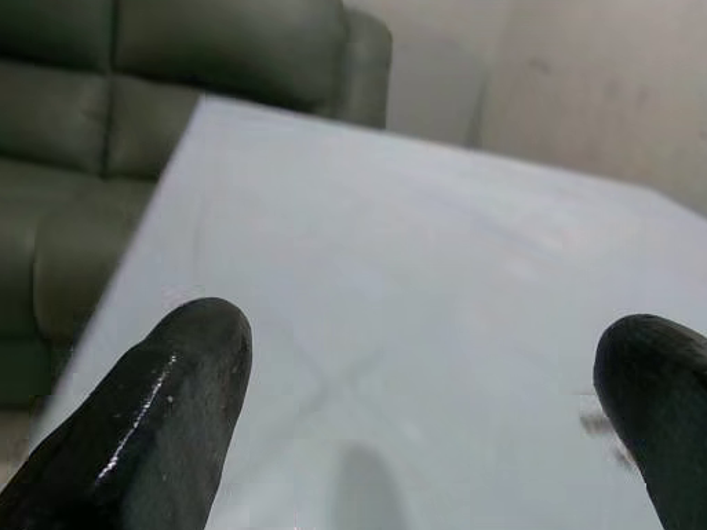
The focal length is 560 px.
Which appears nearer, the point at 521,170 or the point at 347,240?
the point at 347,240

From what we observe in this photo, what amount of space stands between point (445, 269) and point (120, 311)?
21.9 centimetres

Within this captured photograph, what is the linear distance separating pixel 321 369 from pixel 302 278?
9.1cm

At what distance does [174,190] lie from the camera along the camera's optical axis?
42.0cm

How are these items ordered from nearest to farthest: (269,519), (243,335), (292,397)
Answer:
(243,335)
(269,519)
(292,397)

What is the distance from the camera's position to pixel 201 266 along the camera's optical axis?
0.313 metres

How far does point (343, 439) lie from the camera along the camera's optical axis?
0.671 ft

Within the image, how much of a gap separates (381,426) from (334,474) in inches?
1.34

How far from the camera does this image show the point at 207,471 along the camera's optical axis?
0.081 metres

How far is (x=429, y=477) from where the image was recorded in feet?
0.641

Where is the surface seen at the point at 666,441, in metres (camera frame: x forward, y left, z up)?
(0.078, -0.046, -0.026)

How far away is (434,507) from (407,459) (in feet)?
0.075

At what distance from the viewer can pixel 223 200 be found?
42.2cm

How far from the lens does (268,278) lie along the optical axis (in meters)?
0.315

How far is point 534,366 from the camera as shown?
0.287 m

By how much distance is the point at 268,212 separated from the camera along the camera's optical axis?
1.378 feet

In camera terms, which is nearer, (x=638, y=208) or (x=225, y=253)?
(x=225, y=253)

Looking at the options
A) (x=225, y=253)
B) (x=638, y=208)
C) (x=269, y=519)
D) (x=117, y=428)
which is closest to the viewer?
(x=117, y=428)

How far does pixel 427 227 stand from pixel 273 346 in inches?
9.89

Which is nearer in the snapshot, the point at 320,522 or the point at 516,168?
the point at 320,522

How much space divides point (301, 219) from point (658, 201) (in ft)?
2.242

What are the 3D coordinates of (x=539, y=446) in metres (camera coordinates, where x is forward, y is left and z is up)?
(0.225, -0.077, -0.075)

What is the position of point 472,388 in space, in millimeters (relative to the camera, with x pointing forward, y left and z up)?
(255, -55, -57)
